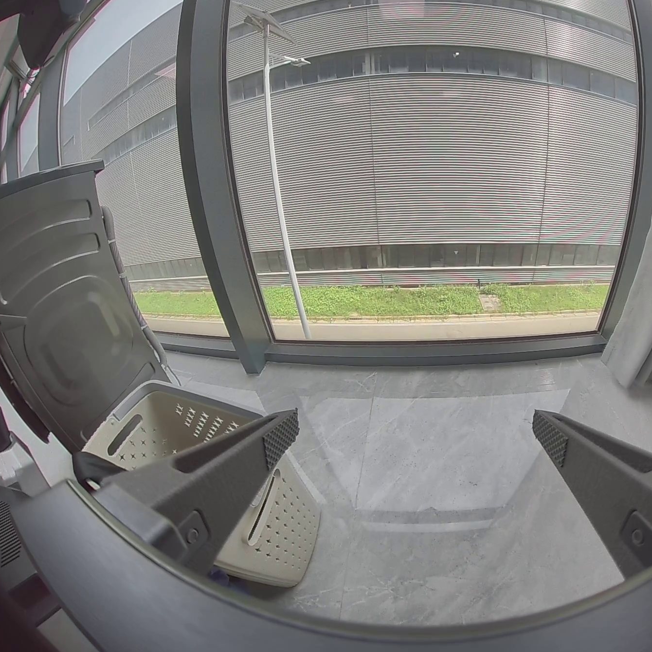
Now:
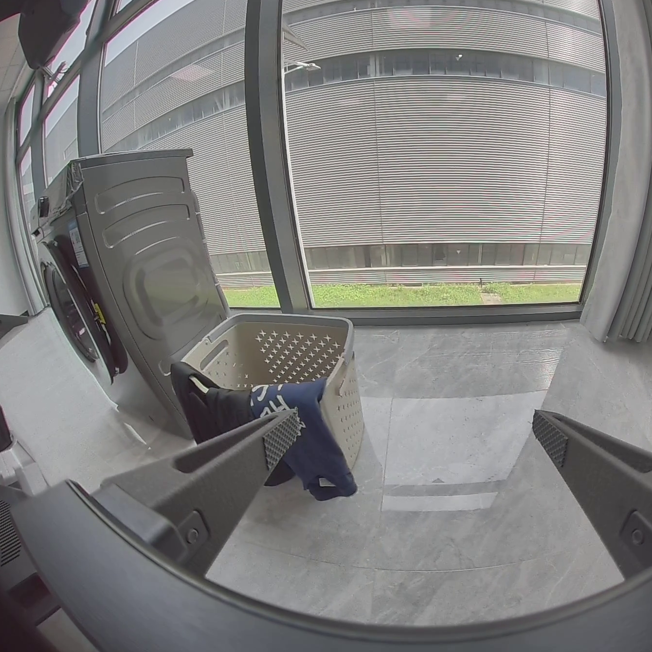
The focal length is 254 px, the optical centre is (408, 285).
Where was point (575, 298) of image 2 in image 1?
[591, 322]
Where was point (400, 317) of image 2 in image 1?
[378, 357]
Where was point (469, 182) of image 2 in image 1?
[466, 184]
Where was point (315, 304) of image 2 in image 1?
[279, 335]
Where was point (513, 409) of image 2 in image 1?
[516, 496]
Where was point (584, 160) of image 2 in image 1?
[613, 157]
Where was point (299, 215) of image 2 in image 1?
[251, 230]
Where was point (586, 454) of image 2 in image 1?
on the gripper
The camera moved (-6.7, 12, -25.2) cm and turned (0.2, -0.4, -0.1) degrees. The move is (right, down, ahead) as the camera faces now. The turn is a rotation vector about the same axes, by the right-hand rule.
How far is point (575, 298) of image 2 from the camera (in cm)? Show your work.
Same point in image 1: (591, 322)
Lens distortion: too large to triangulate
Estimated depth ≈ 121.9 cm
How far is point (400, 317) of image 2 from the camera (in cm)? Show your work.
Same point in image 1: (378, 357)
Lens distortion: small
Without the rotation = (378, 357) rotated by (-0.2, 0.4, 0.1) degrees = (380, 358)
Disparity in y = 358 - 317 = 41 px
Pixels from centre = 358 - 285 = 73 px
Depth = (focal length · move down - pixels from centre · move ahead) / disparity = (254 · 12 - 73 · (-25.2)) / 41 = (3048 - (-1839.6)) / 41 = 4887.6 / 41 = 119.2 cm
